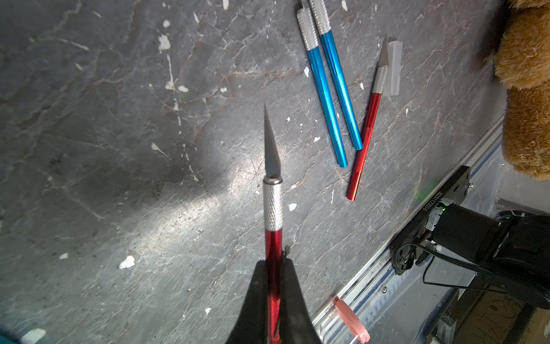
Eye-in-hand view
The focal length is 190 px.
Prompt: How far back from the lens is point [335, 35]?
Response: Point [335, 35] sits about 135 millimetres away.

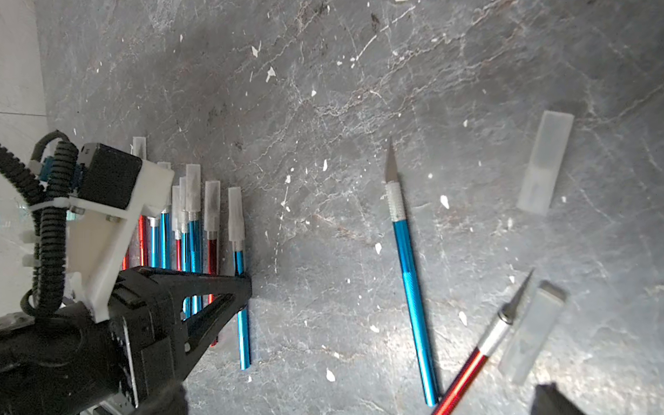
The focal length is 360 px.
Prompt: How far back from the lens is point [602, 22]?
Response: Point [602, 22] sits about 132 millimetres away.

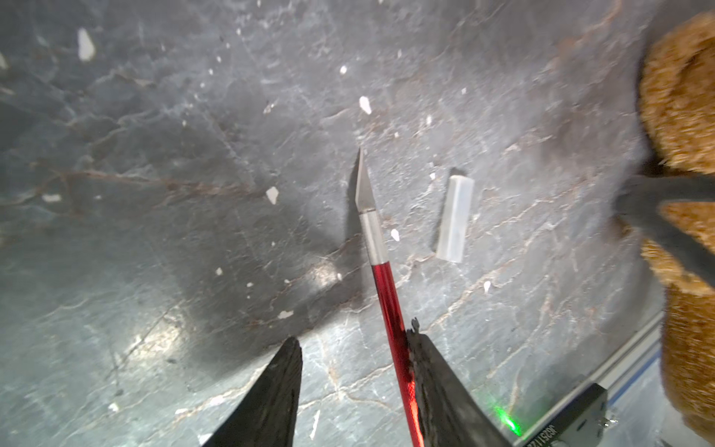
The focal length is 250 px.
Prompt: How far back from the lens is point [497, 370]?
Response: Point [497, 370] sits about 176 millimetres away.

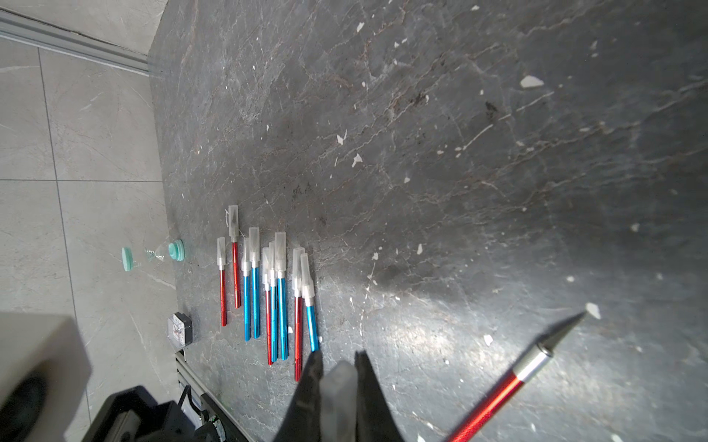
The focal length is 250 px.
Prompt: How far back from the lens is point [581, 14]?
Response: Point [581, 14] sits about 109 millimetres away.

